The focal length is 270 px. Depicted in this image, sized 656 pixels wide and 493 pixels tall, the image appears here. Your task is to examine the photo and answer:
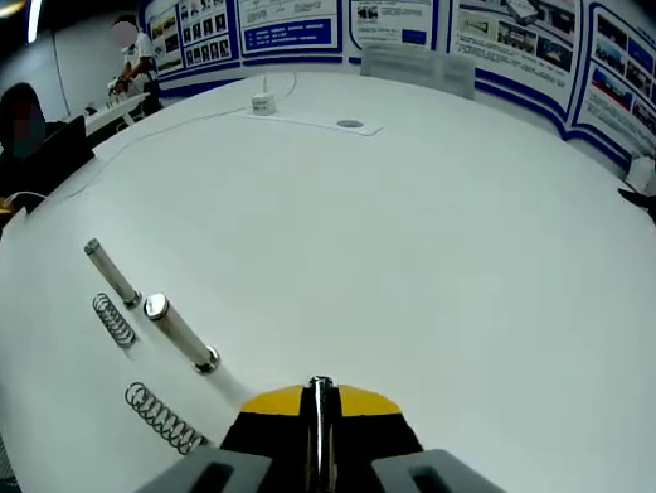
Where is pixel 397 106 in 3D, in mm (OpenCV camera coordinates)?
(145, -295, 490)

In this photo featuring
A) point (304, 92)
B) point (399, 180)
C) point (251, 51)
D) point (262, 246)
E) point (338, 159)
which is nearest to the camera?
point (262, 246)

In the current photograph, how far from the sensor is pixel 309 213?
8.59 inches

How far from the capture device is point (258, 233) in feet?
0.660

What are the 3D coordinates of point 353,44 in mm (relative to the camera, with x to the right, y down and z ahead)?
(209, -1635, 1683)

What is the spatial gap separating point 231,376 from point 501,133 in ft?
2.013

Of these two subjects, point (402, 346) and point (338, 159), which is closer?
point (402, 346)

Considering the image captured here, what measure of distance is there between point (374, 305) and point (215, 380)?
0.331ft

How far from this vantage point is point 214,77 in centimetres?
257.1

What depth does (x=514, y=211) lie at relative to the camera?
0.754 feet

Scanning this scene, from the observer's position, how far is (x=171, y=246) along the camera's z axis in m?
0.193

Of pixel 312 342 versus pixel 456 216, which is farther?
pixel 456 216

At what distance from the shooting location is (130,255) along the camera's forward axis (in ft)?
0.614

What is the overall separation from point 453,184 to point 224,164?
26.4 cm

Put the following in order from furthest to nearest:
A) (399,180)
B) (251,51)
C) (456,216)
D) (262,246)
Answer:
(251,51) → (399,180) → (456,216) → (262,246)

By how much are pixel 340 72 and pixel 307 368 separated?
7.820 ft

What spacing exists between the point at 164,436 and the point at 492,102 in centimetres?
217.8

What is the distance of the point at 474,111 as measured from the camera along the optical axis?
55.4cm

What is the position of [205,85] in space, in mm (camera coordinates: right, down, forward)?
(-1563, -2130, 2724)

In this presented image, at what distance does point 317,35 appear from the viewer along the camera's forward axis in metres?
1.744

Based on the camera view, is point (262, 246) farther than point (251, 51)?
No

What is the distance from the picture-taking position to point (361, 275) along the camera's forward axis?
0.171 m

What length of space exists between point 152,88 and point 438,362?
271.0 centimetres
